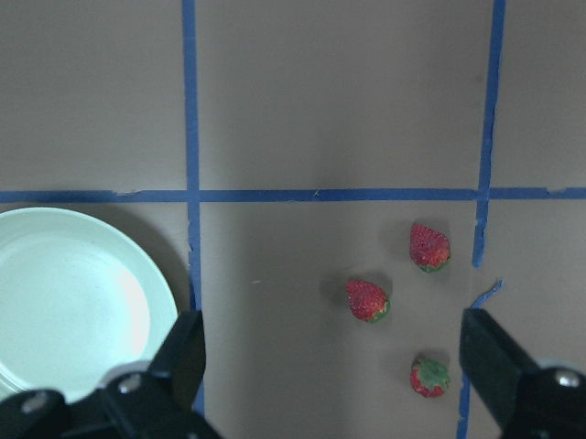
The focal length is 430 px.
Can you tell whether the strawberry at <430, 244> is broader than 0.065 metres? no
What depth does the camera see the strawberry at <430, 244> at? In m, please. In camera coordinates, the strawberry at <430, 244> has a depth of 0.335 metres.
